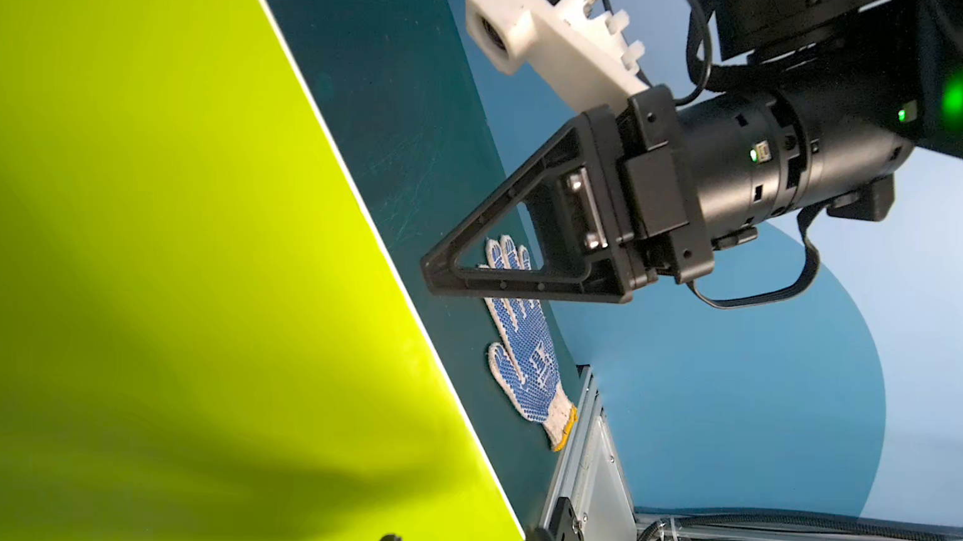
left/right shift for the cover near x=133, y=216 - 5 cm to the left.
